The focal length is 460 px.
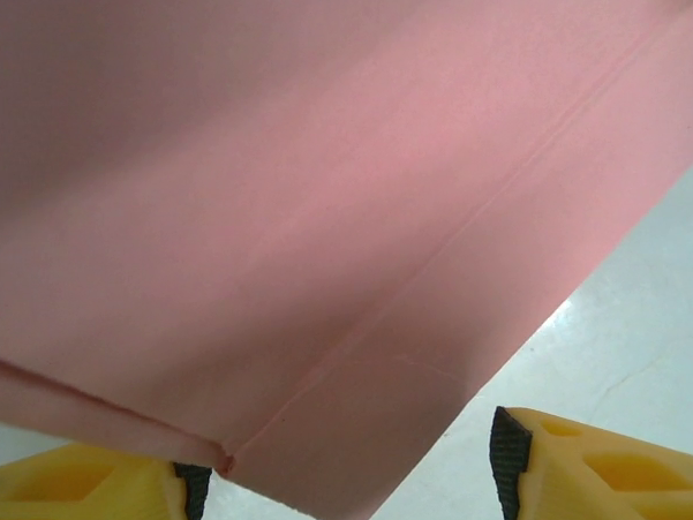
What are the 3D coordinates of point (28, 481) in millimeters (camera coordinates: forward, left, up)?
(64, 45, -32)

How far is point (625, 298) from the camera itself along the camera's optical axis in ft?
0.421

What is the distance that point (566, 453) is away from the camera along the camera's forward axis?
69mm

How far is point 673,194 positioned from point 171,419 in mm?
139

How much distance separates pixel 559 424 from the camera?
0.081 metres

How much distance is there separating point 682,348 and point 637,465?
3.36 inches

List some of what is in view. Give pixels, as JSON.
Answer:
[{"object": "box", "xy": [323, 217]}]

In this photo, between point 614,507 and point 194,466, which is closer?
point 614,507

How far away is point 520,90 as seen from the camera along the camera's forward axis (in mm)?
71

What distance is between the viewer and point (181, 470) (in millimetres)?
78

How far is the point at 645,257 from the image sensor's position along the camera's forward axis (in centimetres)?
12.8

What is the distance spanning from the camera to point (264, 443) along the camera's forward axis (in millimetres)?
77

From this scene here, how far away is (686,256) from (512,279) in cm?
7.9

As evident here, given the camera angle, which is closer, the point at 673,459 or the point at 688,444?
the point at 673,459

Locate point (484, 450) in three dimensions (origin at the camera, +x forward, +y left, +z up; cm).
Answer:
(12.6, -3.9, -5.3)

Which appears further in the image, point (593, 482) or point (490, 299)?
point (490, 299)

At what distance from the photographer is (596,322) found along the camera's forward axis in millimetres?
127

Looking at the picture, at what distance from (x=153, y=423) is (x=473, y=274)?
0.191 feet
